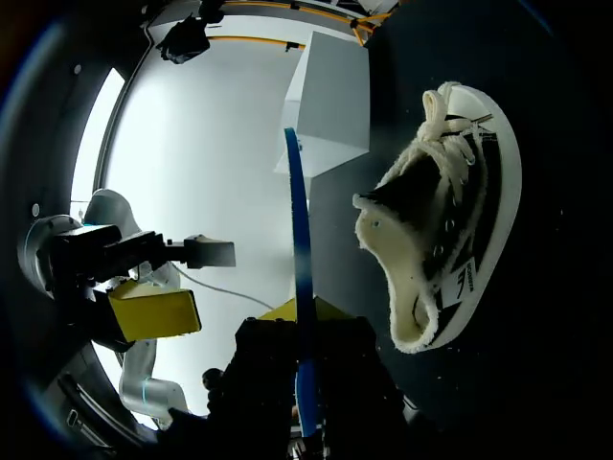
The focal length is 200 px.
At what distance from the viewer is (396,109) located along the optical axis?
265mm

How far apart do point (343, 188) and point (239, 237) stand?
1210 millimetres

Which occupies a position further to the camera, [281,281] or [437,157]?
[281,281]

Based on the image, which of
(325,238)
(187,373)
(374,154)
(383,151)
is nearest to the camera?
(383,151)

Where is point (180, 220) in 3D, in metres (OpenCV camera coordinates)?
(-0.984, -0.047, 1.364)

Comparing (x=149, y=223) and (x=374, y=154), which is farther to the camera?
(x=149, y=223)

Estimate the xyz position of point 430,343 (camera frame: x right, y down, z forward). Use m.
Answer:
(0.110, 0.104, 0.132)

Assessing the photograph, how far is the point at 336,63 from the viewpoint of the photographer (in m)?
0.31

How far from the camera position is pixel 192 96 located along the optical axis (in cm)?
123.9

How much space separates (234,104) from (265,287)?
1.51m

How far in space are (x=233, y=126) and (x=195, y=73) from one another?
0.72 m

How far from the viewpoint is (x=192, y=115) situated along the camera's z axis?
1271 millimetres

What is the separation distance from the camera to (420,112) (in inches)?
8.36

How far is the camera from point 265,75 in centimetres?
133.3

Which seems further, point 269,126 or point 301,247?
point 269,126

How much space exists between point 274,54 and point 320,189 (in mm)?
1622

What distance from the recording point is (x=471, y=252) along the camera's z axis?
0.11 metres

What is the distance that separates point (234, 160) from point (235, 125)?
0.965ft

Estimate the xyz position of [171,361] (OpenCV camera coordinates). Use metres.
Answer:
(-1.164, 1.167, 1.163)

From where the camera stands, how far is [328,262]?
0.51 metres

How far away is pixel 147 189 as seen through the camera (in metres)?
1.26

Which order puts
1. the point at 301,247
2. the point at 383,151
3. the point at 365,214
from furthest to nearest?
the point at 383,151, the point at 365,214, the point at 301,247

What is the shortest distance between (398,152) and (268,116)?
1438mm
